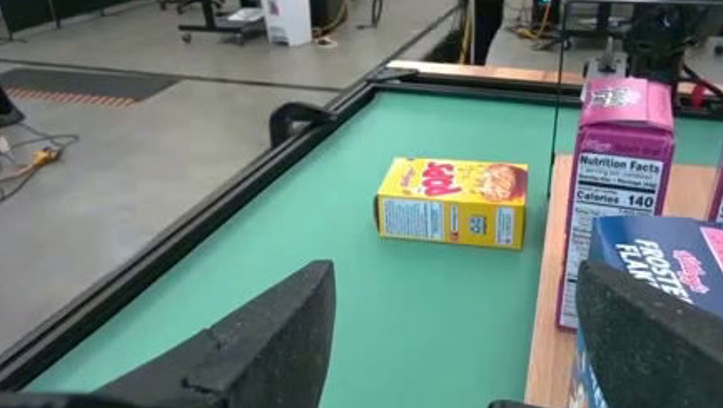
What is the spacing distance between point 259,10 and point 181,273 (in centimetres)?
339.8

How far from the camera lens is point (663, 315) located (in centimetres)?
7.5

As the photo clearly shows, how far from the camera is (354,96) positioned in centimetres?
70.2

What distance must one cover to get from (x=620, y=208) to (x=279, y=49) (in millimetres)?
3272

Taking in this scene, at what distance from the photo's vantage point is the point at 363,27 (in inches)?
139.23

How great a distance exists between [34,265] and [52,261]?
51mm

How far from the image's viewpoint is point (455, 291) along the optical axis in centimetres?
39.8

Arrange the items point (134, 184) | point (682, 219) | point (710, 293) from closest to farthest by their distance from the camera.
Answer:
point (710, 293) → point (682, 219) → point (134, 184)

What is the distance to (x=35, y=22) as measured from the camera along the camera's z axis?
386.1 cm

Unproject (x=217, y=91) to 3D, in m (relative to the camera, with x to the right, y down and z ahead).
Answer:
(-0.737, -0.584, 2.854)

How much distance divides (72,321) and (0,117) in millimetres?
2646

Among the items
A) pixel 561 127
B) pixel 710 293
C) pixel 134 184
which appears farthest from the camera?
pixel 134 184

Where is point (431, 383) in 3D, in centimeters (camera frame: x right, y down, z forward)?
(4.3, 11.0, 33.0)

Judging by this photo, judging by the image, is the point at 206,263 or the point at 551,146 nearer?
the point at 206,263

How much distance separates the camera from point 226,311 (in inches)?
15.85

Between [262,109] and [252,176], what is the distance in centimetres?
211.6

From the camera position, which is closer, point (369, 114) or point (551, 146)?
point (551, 146)

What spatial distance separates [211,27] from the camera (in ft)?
11.60

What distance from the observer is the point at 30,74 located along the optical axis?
10.816ft

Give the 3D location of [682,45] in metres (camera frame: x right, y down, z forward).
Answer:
(0.350, -0.172, 0.555)

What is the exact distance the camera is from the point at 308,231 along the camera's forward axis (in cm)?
48.1

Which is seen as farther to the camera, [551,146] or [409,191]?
[551,146]

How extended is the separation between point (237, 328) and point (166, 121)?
2666mm
